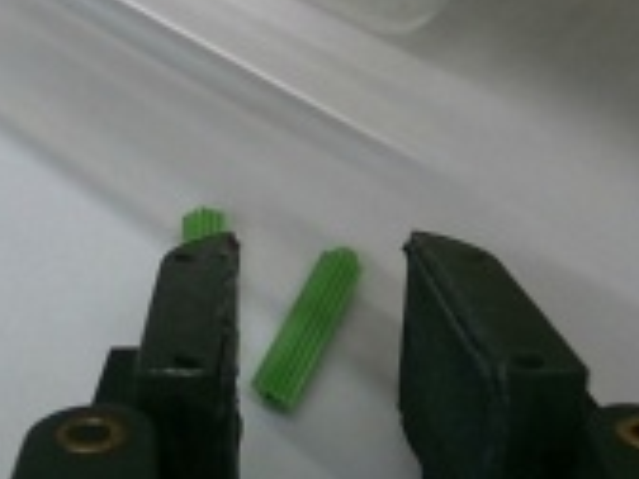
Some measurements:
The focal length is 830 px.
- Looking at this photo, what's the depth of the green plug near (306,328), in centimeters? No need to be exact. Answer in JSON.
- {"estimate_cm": 12}
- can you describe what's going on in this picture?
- two dark gripper jaws are open over a pale, smooth surface. a ridged green piece lies between them, and another green piece is partly hidden behind the left jaw. something clear or whitish is partly visible at the top edge.
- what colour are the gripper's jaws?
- black or very dark grey
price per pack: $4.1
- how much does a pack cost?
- a pack costs $4.1.
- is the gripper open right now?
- yes, there's a clear gap between its two jaws.
